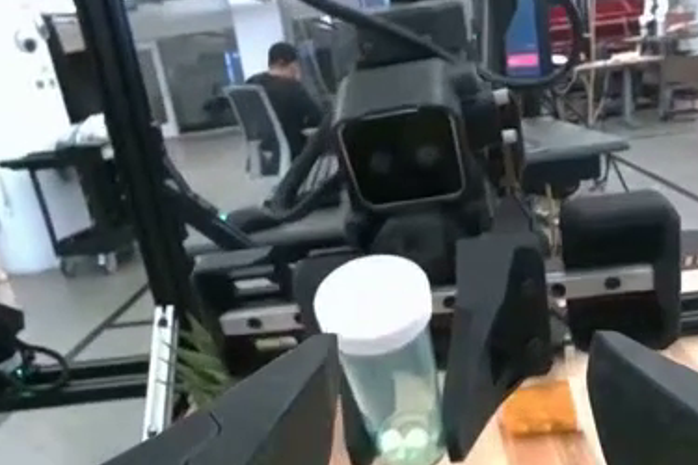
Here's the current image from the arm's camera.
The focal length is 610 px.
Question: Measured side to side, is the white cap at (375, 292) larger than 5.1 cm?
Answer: nope

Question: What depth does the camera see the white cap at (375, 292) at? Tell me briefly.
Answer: The range from the camera to the white cap at (375, 292) is 14.1 cm.

